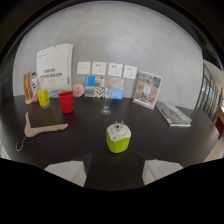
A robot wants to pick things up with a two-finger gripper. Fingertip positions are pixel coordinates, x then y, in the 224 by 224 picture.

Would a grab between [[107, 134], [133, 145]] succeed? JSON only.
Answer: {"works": false, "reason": "slips"}

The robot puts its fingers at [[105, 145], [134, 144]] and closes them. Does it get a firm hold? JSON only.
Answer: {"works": false, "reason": "slips"}

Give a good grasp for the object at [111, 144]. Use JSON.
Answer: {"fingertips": [[104, 138], [132, 136]]}

